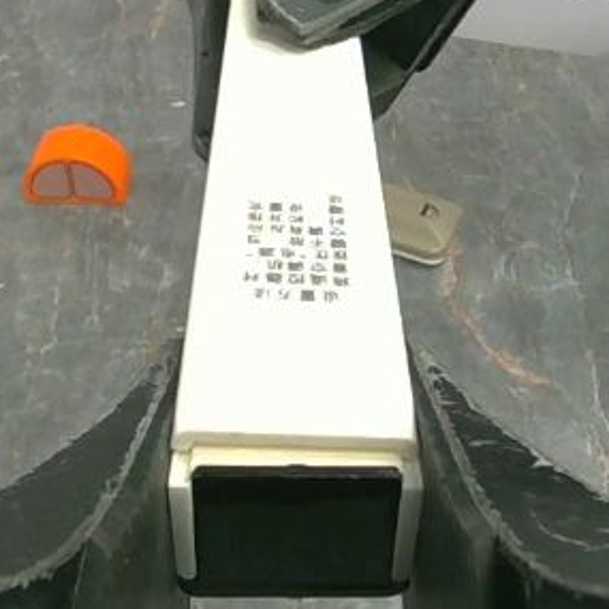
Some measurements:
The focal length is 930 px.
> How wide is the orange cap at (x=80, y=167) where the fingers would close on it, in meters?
around 0.059 meters
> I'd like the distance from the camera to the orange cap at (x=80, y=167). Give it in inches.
around 22.7 inches
